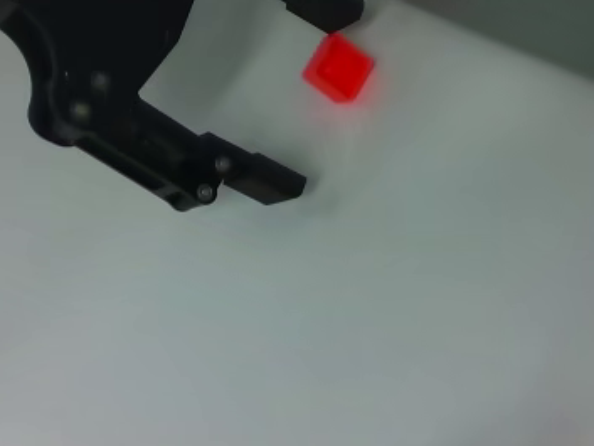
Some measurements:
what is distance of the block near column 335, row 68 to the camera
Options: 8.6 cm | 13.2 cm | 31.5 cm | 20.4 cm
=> 31.5 cm
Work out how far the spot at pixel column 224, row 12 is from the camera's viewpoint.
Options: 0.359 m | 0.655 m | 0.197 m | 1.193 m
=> 0.359 m
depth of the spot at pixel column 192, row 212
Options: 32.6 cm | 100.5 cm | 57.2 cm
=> 32.6 cm
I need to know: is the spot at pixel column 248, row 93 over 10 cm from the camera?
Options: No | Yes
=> Yes
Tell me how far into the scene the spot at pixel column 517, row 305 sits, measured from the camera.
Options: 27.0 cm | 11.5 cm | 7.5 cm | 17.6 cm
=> 27.0 cm
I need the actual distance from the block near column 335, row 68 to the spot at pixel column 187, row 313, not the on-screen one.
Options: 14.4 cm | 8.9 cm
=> 8.9 cm
